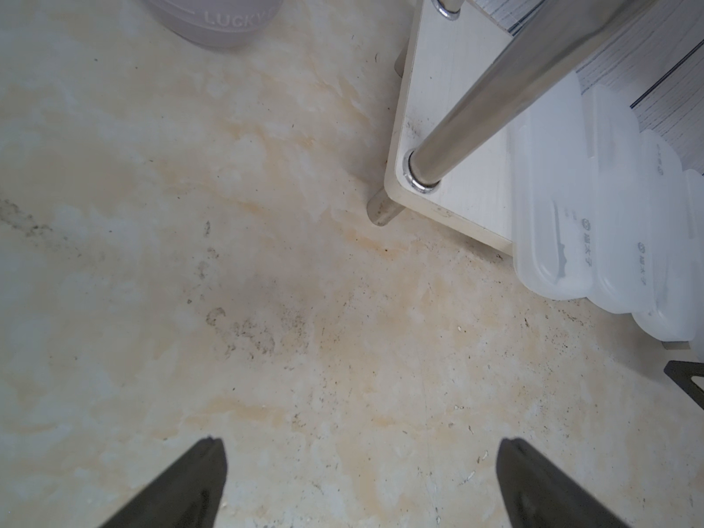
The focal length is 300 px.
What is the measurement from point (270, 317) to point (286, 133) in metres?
0.138

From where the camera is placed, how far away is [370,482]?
0.653ft

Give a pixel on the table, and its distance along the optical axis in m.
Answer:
[149, 273], 0.181 m

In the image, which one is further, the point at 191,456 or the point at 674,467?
the point at 674,467

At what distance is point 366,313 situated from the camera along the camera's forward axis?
227 mm

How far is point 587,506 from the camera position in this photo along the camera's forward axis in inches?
2.35

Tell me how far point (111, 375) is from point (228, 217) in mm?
111

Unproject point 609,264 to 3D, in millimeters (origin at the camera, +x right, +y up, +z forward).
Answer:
(214, 0, 246)

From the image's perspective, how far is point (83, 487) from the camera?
5.75 inches

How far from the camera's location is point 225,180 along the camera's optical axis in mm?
213

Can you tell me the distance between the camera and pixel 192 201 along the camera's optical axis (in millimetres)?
201

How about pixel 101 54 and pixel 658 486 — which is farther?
pixel 658 486

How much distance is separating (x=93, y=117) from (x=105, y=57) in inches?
1.67

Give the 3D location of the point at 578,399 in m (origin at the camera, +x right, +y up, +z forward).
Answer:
(0.240, -0.135, 0.305)

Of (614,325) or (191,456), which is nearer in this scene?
(191,456)

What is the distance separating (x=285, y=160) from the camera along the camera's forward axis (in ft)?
0.772

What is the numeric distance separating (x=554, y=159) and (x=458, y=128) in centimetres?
14.5

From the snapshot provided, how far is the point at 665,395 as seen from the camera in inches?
14.71

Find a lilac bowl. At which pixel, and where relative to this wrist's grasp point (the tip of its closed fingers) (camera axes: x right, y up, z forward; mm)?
(218, 23), offset (-83, 193, 96)
